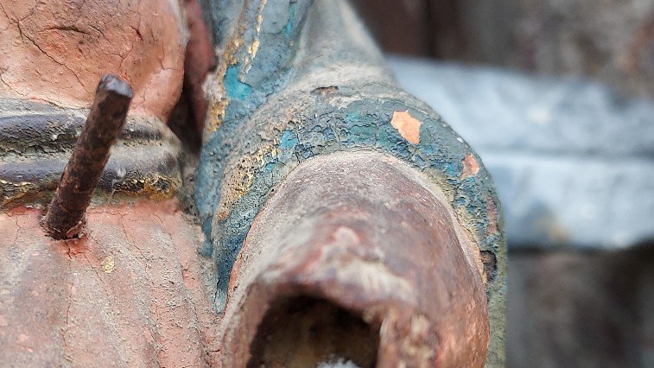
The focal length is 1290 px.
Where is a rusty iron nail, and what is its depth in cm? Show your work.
Pixel: (88, 157)
Opposite edges: (54, 238), (121, 79)
Span in the image = √((121 - 54)² + (238 - 79)²) = 173 px
Actual span ≈ 3.2 cm
Depth = focal length × actual span / span in the image = 1290 × 3.2 / 173 = 23.9 cm
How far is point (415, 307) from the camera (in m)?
0.220
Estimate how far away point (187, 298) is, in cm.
27.5
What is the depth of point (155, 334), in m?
0.267
